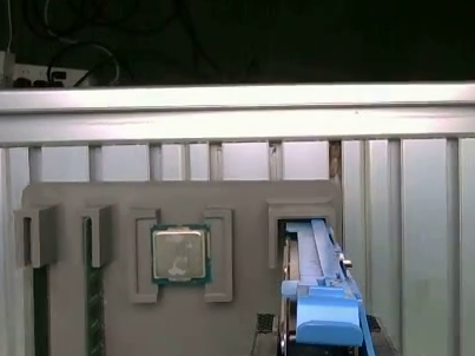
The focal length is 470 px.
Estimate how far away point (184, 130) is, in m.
0.310
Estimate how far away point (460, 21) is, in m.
1.151
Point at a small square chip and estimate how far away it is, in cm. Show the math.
Pixel: (179, 246)
Opposite edges: (180, 225), (180, 283)
Size in pixels = 283 − 225 = 58 px
True size ≈ 3.6 cm
Distance = focal length × true size ÷ size in pixels = 470 × 3.6 ÷ 58 = 29.2 cm
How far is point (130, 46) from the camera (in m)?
1.132
